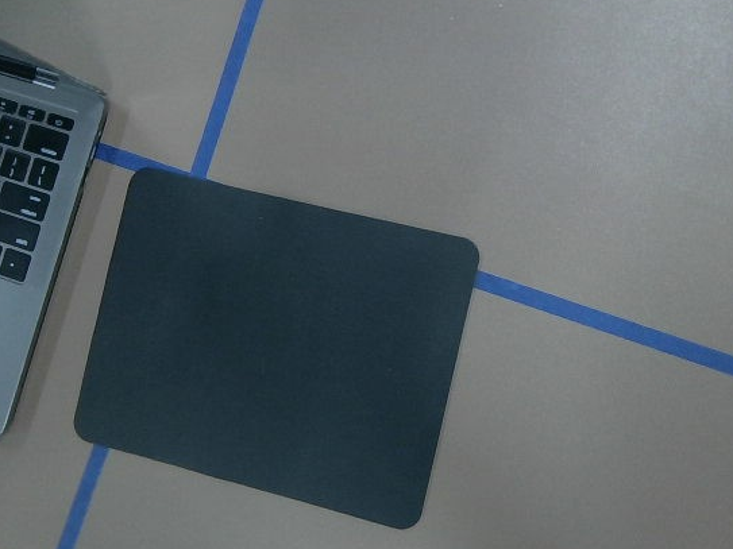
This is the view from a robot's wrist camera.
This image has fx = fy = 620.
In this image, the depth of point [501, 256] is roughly 34.6cm.
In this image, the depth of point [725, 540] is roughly 33.1cm.
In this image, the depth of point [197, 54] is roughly 36.6cm.
